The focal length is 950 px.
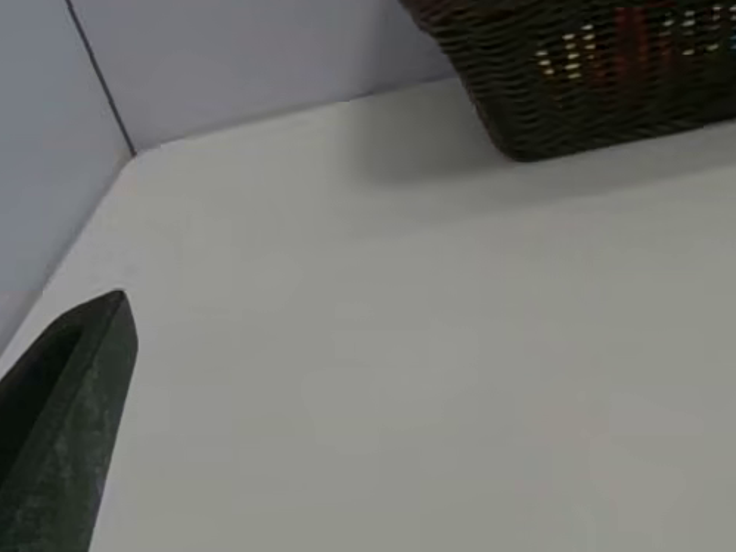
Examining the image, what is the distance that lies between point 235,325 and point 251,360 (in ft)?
0.106

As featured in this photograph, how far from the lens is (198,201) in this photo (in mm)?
560

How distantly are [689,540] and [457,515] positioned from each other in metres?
0.069

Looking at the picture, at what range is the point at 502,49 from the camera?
1.459 feet

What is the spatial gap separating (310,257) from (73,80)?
247 mm

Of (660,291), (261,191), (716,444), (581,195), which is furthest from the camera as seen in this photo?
(261,191)

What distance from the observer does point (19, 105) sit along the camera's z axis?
0.541 meters

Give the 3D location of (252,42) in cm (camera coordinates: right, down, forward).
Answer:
(-7.4, -15.2, 64.3)

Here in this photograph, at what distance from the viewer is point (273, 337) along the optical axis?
405 mm

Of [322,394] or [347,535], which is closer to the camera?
[347,535]

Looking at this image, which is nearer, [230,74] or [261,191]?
[261,191]

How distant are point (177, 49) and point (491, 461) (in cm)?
43.5

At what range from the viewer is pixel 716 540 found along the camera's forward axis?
9.73 inches

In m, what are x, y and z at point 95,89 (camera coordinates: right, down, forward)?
(-0.176, -0.120, 0.641)

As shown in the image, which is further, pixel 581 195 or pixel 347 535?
pixel 581 195

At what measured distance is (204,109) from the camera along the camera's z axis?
0.668 metres

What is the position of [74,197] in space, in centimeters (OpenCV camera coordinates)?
(-17.4, -4.6, 58.2)

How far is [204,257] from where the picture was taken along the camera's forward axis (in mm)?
490

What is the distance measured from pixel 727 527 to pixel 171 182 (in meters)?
0.427

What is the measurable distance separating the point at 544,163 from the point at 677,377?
193mm

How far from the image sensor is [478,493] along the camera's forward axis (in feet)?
0.948

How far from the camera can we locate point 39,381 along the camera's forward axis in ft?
0.344

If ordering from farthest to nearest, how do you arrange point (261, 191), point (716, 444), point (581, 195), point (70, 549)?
1. point (261, 191)
2. point (581, 195)
3. point (716, 444)
4. point (70, 549)
